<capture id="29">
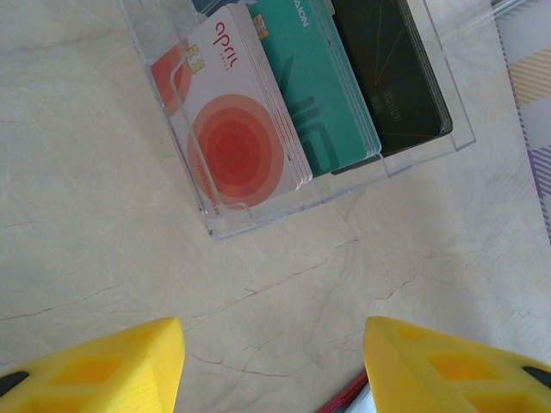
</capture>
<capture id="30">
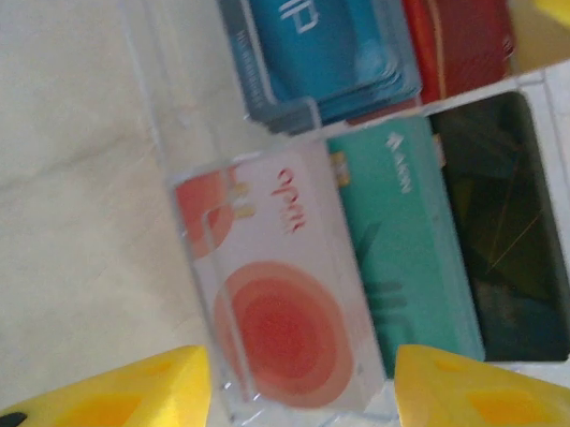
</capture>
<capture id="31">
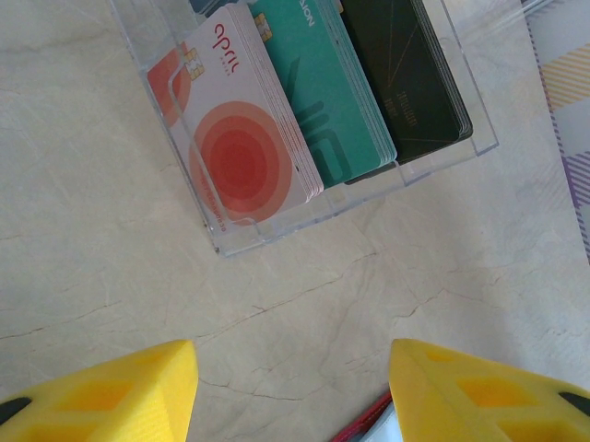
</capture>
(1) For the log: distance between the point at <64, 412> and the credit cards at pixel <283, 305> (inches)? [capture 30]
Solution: 3.2 inches
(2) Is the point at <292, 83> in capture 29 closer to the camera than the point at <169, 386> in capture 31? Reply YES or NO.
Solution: NO
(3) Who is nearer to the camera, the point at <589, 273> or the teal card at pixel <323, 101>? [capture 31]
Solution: The teal card at pixel <323, 101>
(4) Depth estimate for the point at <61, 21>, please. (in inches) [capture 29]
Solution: 6.1 inches
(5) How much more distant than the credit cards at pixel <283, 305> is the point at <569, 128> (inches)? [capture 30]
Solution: 13.0 inches
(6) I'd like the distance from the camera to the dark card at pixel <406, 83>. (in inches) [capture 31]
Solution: 5.9 inches
